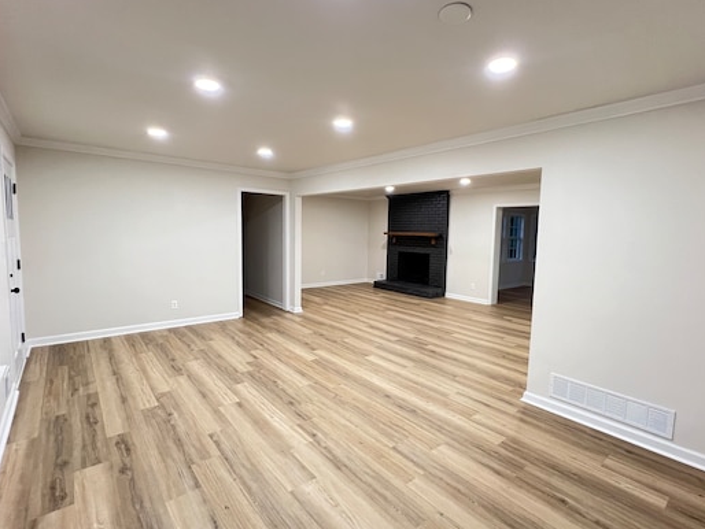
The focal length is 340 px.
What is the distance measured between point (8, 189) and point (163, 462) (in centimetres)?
323

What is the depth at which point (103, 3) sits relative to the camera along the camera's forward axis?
1517mm

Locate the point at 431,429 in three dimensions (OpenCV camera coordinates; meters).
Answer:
(0.60, 1.25, 2.56)

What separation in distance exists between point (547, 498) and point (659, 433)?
1.12m

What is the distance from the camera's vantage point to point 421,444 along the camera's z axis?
2.38 metres

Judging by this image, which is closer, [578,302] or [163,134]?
[578,302]

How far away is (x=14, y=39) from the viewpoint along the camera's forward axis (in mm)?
1845

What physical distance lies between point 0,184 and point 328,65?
2842 mm

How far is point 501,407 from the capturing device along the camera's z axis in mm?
2865

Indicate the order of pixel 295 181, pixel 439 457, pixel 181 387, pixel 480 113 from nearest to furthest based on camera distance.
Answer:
1. pixel 439 457
2. pixel 480 113
3. pixel 181 387
4. pixel 295 181

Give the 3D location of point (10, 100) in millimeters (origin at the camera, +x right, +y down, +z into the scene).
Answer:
(-2595, -1250, 2799)

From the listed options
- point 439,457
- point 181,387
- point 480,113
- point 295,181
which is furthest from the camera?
point 295,181

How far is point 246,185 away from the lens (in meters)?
5.62

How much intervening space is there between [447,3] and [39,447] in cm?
350

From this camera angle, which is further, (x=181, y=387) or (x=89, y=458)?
(x=181, y=387)

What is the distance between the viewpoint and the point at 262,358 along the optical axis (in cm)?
398

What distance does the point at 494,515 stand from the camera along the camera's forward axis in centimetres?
176

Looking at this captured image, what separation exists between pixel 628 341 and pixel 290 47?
9.62ft

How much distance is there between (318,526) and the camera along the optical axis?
1.73 metres

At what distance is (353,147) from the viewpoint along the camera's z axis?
12.8ft

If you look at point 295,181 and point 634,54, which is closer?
point 634,54

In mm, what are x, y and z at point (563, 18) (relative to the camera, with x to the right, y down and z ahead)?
(920, -1070, 1451)

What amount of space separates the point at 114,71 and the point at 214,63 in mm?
683
